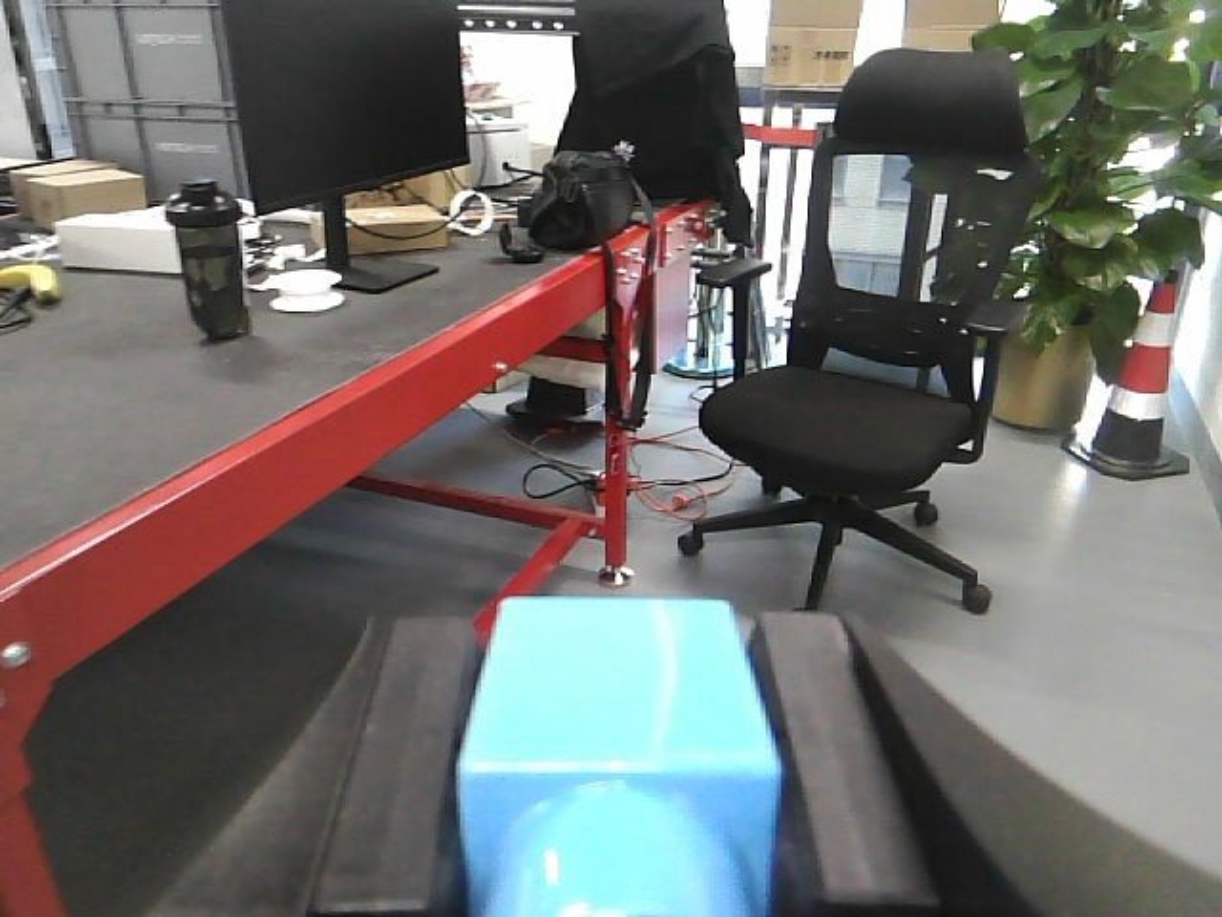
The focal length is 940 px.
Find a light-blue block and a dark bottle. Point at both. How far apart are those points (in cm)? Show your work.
Light-blue block: pixel (621, 765), depth ~ 8.4 cm
Dark bottle: pixel (205, 214), depth ~ 117.8 cm
Gap across the image ~ 57.9 cm
Depth gap = 117.8 - 8.4 = 109.4 cm
Straight-line distance = sqrt(gap across the image**2 + depth gap**2) = sqrt(57.9**2 + 109.4**2) = 123.8 cm
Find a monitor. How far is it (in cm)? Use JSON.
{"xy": [346, 86], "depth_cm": 142.9}
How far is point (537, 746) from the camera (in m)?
0.086
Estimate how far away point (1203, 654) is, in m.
1.807
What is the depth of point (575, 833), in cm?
8.0
